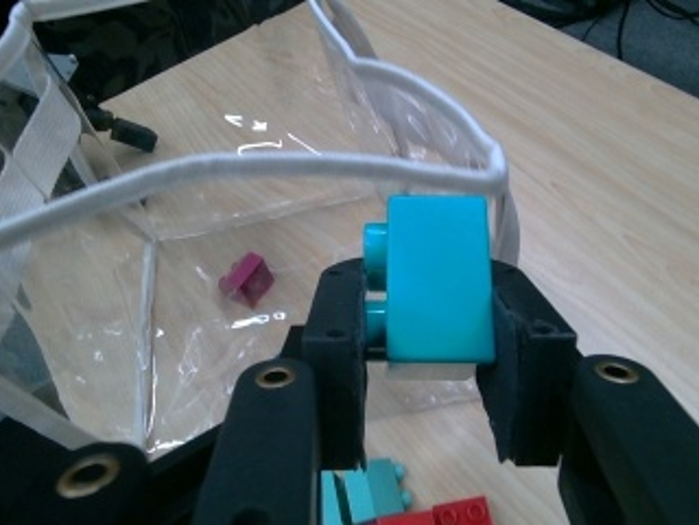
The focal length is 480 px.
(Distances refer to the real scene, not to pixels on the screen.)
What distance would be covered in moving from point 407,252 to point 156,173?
0.390 ft

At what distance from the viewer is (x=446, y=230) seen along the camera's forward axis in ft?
0.324

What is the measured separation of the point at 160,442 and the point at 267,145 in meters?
0.287

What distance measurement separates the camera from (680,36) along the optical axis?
1.460 m

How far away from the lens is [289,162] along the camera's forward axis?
174 millimetres

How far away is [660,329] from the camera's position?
1.047 feet

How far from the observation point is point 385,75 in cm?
19.7

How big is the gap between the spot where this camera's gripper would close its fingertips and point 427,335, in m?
0.023

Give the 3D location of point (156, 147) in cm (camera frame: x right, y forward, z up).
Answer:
(-19.9, 50.4, 11.9)

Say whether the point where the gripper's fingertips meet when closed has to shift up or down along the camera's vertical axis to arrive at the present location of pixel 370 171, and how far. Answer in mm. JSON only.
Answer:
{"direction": "up", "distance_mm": 39}

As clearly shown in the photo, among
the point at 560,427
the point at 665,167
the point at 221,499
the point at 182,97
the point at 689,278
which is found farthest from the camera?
the point at 182,97

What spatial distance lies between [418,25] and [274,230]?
1.081 feet

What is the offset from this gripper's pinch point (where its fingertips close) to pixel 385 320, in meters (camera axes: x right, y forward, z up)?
(-0.009, -0.019, -0.005)

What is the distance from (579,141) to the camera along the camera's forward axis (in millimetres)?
426

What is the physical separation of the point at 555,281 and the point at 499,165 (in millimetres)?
229

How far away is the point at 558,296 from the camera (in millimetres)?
345

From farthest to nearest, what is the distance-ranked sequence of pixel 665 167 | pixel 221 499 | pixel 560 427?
pixel 665 167, pixel 560 427, pixel 221 499

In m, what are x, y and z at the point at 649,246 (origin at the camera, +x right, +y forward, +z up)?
(0.235, 0.356, 0.013)

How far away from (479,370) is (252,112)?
0.476 meters

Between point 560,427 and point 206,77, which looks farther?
point 206,77

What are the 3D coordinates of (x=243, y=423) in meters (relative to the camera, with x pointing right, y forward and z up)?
(-0.013, 0.061, -0.020)

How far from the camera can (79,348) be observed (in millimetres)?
381

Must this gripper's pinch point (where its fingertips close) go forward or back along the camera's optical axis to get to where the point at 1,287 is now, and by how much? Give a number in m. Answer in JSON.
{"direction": "forward", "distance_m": 0.109}

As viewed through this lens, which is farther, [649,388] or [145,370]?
[145,370]

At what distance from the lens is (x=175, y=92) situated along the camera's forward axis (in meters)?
0.554

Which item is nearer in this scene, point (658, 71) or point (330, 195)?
point (330, 195)
